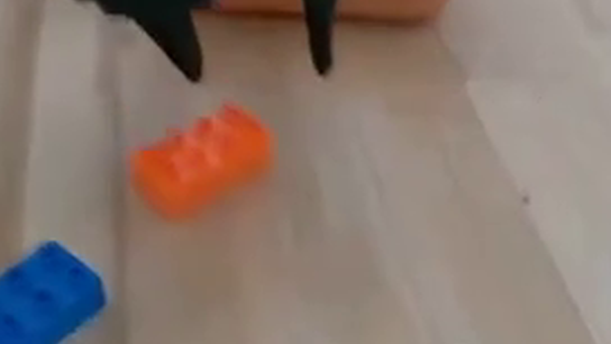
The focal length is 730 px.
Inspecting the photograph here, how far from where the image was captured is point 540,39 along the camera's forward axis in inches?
17.99

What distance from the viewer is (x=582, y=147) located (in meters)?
0.387

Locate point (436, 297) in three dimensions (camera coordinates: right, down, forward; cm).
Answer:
(5.4, 5.3, 31.0)

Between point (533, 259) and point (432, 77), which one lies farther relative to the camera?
point (432, 77)

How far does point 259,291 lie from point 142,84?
15.5 cm

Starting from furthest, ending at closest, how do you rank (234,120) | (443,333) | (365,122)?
1. (365,122)
2. (234,120)
3. (443,333)

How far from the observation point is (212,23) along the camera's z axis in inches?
17.76

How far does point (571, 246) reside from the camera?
0.338m

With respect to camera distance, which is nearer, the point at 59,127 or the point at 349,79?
the point at 59,127

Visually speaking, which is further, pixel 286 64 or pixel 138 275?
pixel 286 64

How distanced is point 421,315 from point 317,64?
0.410 ft

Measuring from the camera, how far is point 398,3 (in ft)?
1.459

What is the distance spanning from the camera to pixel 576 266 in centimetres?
32.9

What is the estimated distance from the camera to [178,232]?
0.326 metres

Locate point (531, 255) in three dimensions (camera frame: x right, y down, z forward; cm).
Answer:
(9.8, 3.7, 33.2)

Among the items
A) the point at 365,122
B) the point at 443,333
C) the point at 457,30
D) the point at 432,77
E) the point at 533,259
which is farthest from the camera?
the point at 457,30

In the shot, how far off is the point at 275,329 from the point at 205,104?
0.484 ft

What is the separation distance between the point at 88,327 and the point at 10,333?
0.120 feet

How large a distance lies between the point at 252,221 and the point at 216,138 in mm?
45

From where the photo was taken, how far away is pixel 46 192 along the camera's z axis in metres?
0.339

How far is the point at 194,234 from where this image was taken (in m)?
0.326

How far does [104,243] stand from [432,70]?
8.36 inches

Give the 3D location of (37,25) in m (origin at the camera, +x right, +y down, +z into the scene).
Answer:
(-0.164, -0.089, 0.440)
